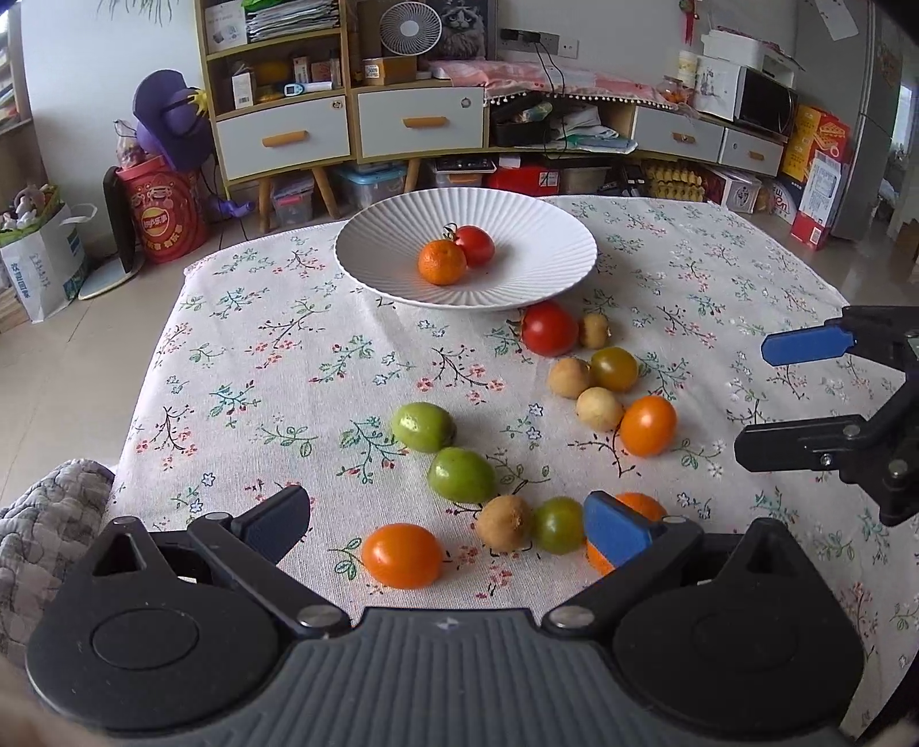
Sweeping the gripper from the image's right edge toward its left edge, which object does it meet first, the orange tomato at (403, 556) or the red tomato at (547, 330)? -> the red tomato
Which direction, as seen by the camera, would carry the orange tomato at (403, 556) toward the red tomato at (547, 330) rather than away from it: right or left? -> right
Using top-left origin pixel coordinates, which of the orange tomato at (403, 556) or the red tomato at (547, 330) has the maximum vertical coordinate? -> the orange tomato
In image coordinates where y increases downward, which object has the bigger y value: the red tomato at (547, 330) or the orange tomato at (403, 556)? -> the orange tomato
